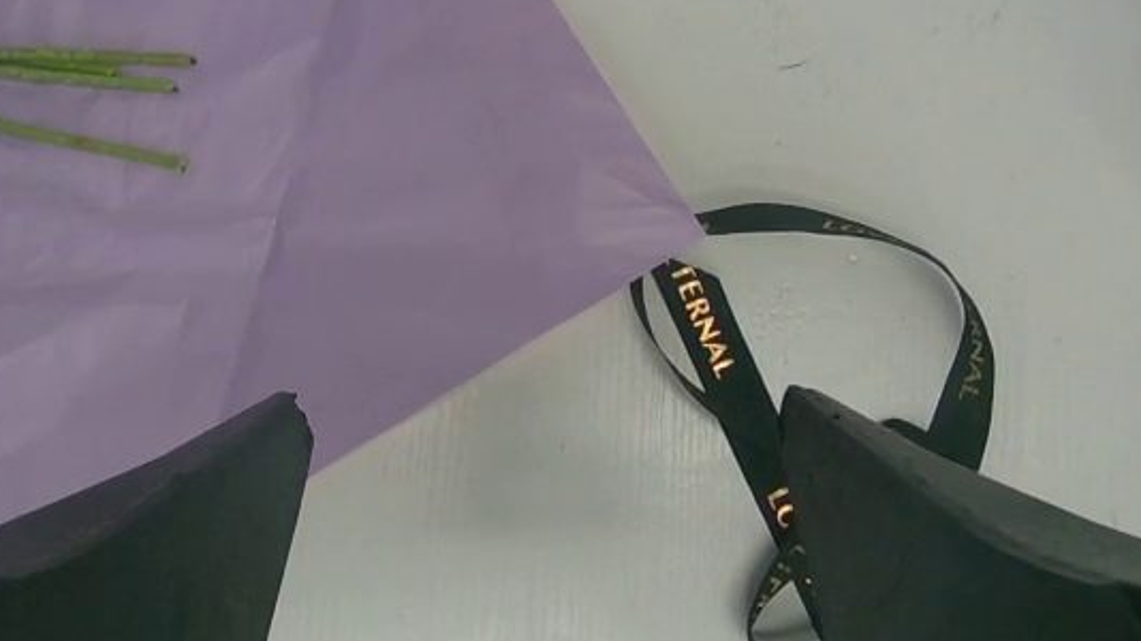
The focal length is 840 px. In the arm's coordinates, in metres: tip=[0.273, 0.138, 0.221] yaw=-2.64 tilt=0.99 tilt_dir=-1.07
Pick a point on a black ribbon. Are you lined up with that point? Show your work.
Black ribbon: at (721, 347)
Spot straight below the gripper: (550, 405)
Offset right in the image ≈ 0.074 m
Offset up in the image ≈ 0.025 m
Image right, in the arm's axes = (cos(yaw), sin(yaw)) = (cos(-2.64), sin(-2.64)) = (-0.877, -0.481)
Image up, in the arm's axes = (-sin(yaw), cos(yaw)) = (0.481, -0.877)
Move = offset right · image right + offset up · image up = 0.074 · (-0.877, -0.481) + 0.025 · (0.481, -0.877) = (-0.053, -0.058) m
New position = tip + move = (0.273, 0.138) + (-0.053, -0.058) = (0.220, 0.080) m
Distance to move = √((-0.053)² + (-0.058)²) = 0.079 m
Lined up (within 0.02 m)? 0.079 ≥ 0.02, so no
